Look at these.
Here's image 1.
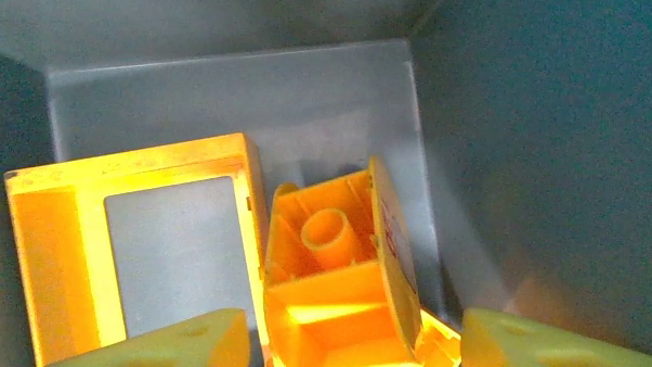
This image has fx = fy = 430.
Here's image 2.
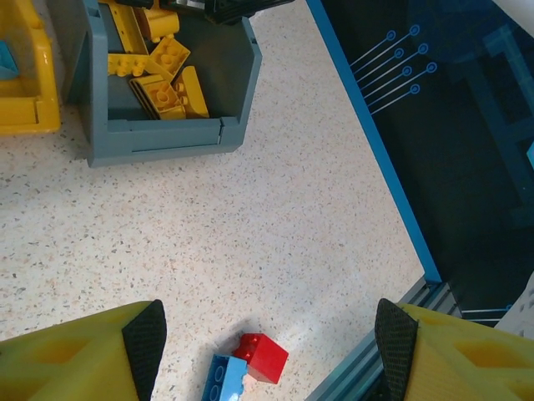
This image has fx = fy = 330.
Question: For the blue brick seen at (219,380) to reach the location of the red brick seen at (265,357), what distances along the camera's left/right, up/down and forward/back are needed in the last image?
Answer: 4.1 centimetres right, then 1.0 centimetres up, then 2.2 centimetres forward

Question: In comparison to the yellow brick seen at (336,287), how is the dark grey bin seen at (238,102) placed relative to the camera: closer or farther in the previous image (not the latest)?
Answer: farther

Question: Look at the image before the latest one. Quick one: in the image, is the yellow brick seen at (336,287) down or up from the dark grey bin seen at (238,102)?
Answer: down

